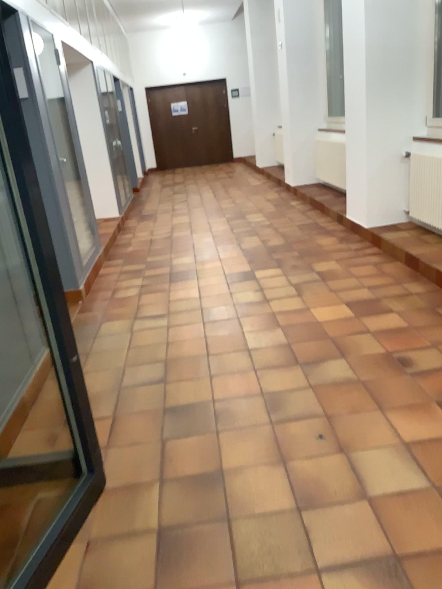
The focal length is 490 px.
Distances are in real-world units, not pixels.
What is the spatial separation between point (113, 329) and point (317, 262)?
189 centimetres

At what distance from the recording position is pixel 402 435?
205 centimetres

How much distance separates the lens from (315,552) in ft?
5.14

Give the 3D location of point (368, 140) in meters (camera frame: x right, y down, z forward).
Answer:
(1.39, -1.38, 4.61)

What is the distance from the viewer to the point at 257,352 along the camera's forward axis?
290 centimetres

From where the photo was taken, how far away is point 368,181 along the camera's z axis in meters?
4.73

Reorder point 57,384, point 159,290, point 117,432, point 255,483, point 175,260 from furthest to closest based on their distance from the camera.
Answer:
point 175,260 > point 159,290 > point 117,432 > point 255,483 > point 57,384

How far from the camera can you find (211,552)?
64.1 inches

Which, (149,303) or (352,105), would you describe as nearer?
(149,303)

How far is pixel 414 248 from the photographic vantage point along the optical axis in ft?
13.8

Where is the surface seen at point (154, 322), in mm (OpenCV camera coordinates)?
(-467, 242, 3510)

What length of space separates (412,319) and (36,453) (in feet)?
7.46

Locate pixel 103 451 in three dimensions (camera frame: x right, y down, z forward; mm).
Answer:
(-506, 709, 2148)

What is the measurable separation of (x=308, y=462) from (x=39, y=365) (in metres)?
1.56

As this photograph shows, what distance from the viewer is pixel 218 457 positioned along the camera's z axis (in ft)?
6.72

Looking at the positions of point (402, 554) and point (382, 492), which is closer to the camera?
point (402, 554)

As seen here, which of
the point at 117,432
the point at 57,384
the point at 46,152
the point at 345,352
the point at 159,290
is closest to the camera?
the point at 57,384

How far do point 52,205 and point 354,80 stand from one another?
9.89ft

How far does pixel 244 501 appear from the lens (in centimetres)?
180

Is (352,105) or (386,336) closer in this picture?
(386,336)

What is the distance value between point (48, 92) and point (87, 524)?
3.29m

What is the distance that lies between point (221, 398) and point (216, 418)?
7.0 inches

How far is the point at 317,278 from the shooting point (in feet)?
13.0
